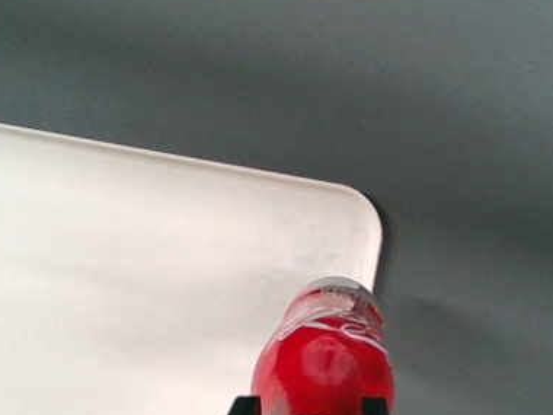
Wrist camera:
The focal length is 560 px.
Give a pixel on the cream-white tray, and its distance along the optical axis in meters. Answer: <40, 280>, 0.438 meters
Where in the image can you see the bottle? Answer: <323, 361>
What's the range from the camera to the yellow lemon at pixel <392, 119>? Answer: not in the image
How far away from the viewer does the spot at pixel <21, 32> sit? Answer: 0.443 meters
